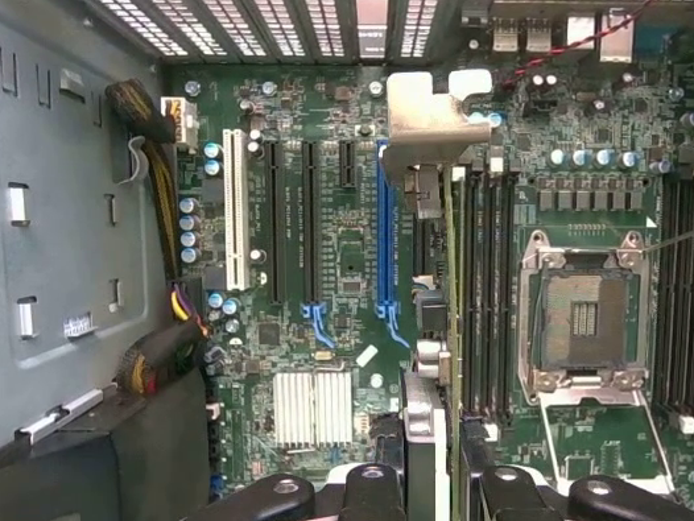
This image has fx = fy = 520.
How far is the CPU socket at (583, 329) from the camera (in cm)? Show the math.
True span: about 8.1 cm
Opposite edges: (583, 248), (583, 388)
Apparent span = 388 - 248 = 140 px
Distance = focal length * true span / apparent span = 520 * 8.1 / 140 = 30.1 cm
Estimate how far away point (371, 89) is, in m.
0.285
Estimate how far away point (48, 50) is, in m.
0.186
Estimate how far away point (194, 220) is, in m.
0.285
